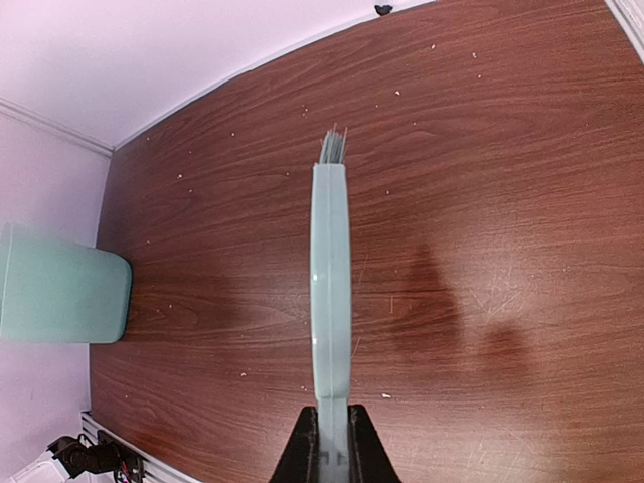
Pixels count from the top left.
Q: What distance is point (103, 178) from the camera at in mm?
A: about 787 mm
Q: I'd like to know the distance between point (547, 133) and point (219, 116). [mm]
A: about 518 mm
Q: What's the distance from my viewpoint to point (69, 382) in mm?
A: about 620 mm
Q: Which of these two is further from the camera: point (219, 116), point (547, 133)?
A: point (219, 116)
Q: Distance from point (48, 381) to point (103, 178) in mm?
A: about 551 mm
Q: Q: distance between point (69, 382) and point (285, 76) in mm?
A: about 840 mm
